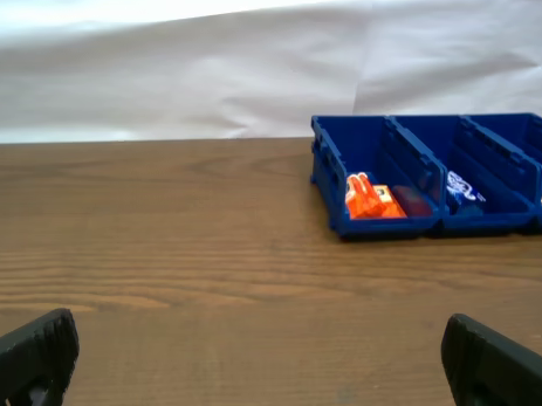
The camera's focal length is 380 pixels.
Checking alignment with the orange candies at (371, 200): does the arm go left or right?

right

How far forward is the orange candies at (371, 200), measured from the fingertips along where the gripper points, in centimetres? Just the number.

28.4

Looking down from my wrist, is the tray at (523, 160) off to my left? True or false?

False.

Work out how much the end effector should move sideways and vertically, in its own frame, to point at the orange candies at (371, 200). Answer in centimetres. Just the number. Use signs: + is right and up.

(10.5, -10.4)

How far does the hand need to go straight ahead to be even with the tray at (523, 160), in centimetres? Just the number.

29.9

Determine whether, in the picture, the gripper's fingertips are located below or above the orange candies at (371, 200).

Below.

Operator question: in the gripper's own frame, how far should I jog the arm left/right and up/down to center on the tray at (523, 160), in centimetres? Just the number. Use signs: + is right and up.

(25.3, -6.2)

